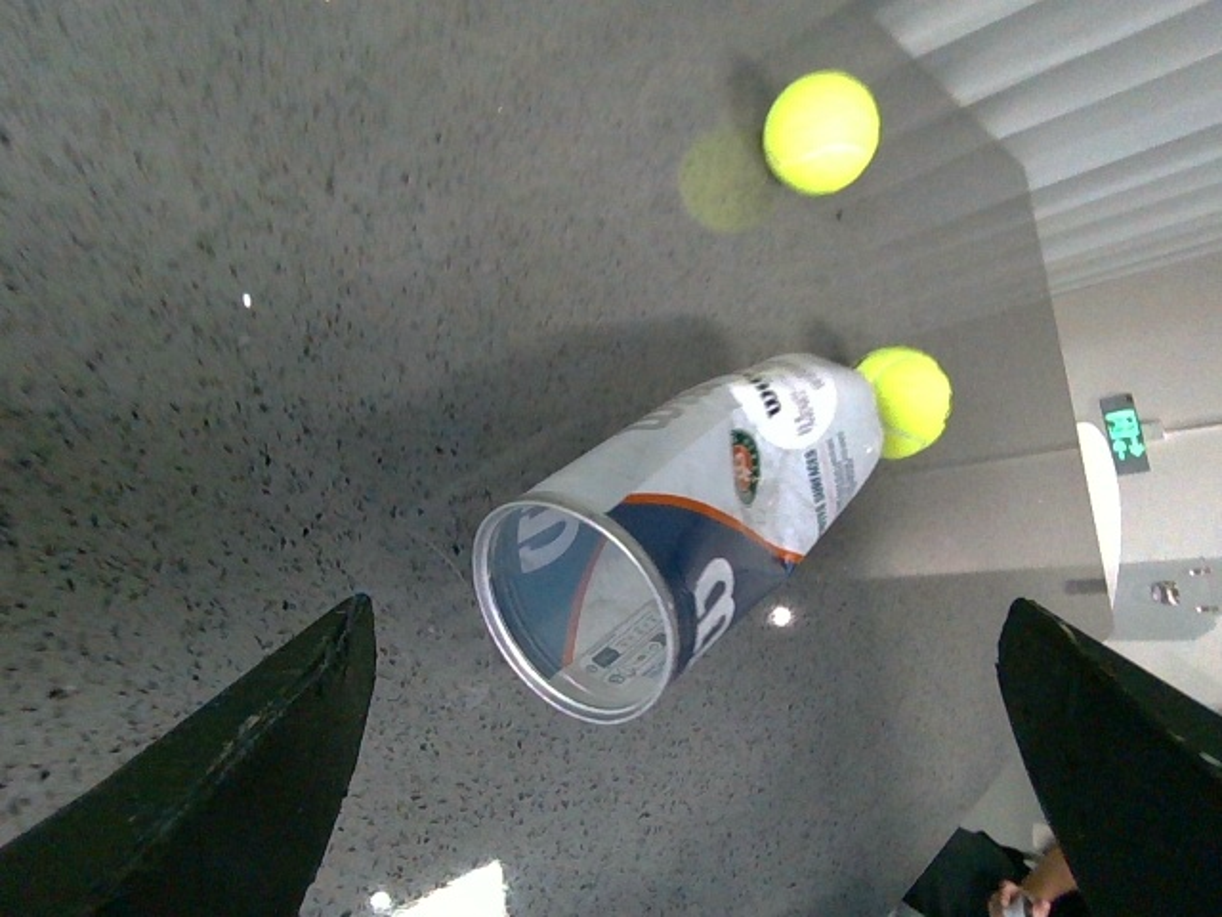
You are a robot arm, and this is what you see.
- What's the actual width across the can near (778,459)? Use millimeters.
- 73 mm.
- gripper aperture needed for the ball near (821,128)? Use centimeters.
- 6.5 cm.
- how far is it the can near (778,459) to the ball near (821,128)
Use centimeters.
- 24.3 cm.
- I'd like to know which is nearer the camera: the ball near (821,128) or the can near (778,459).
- The can.
